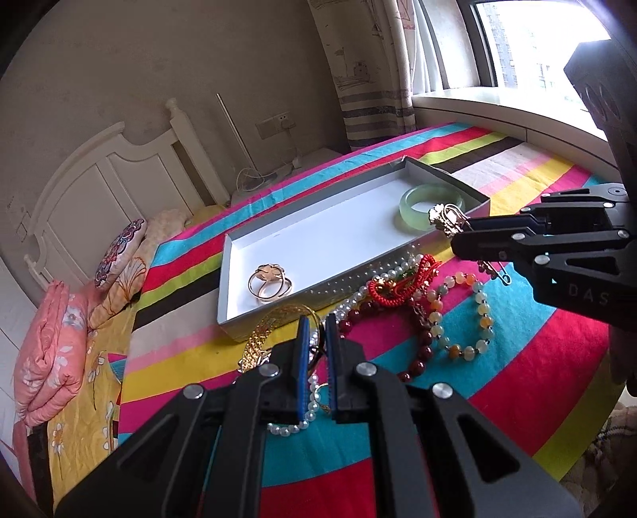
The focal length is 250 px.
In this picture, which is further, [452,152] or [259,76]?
[259,76]

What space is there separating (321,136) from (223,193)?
55.1cm

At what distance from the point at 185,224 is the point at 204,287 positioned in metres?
0.837

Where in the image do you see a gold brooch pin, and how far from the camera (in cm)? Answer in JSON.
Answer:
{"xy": [446, 217], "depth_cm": 14.5}

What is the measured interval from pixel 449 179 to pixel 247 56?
3.565ft

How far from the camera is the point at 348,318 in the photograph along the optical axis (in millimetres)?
195

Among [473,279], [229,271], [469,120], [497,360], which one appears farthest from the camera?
[469,120]

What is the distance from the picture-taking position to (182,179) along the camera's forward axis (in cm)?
97.7

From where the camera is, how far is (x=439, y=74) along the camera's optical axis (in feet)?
1.926

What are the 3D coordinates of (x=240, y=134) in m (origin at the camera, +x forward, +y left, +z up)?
(0.985, 0.353, 0.588)

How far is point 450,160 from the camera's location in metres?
0.348

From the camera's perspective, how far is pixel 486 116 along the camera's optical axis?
0.397 metres

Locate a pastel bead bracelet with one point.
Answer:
(474,319)

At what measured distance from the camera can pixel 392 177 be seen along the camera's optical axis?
340mm

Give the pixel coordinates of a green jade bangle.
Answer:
(432,201)

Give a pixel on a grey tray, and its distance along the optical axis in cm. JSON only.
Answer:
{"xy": [227, 287], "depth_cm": 25.6}

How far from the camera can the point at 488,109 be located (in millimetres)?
379

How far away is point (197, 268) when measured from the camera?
360 millimetres

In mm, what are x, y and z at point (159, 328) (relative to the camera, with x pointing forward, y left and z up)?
(279, 217, -92)

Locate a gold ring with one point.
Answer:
[270,279]

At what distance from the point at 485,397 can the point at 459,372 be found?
2.8 cm

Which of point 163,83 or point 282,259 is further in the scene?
point 163,83
